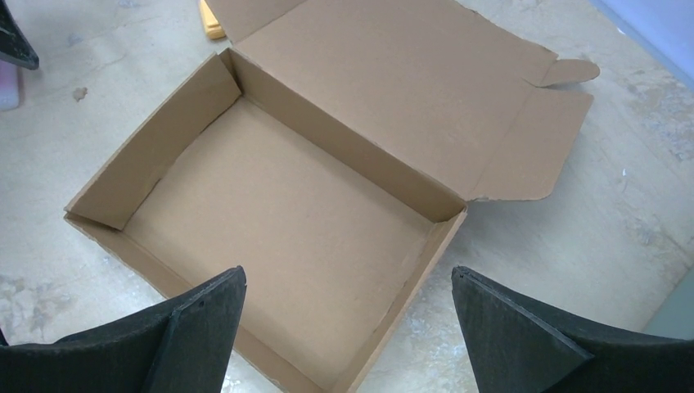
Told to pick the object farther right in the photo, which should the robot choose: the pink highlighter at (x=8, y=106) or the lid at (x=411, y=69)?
the lid
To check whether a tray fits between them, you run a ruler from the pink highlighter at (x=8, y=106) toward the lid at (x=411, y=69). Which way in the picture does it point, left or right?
right
